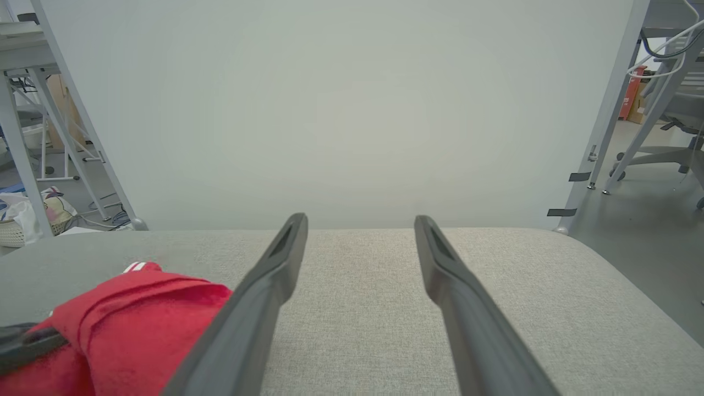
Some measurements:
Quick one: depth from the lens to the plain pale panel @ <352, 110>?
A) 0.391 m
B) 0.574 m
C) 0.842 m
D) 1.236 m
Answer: B)
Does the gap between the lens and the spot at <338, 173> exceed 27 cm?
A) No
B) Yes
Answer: B)
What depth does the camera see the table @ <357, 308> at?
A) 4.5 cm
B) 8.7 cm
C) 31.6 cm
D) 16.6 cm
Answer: C)
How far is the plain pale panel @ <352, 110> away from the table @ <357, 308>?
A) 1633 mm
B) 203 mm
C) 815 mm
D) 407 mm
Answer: D)
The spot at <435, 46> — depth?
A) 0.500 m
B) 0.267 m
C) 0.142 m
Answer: A)
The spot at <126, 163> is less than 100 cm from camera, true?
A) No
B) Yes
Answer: B)
